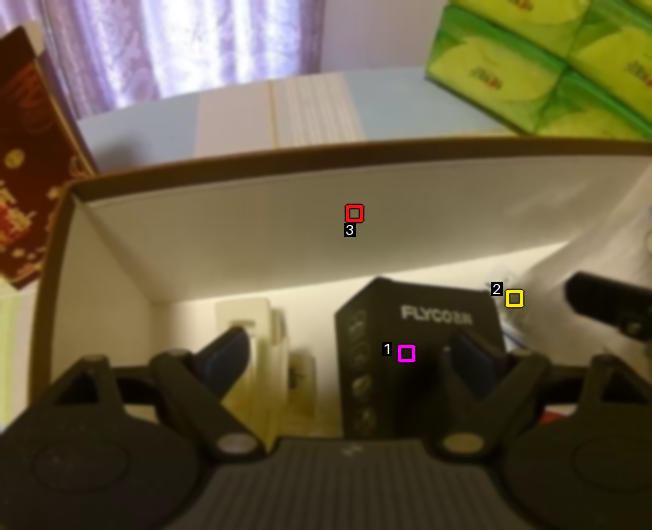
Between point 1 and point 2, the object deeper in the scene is point 2.
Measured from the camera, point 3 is 18.3 cm away.
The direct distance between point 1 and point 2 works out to 12.4 cm.
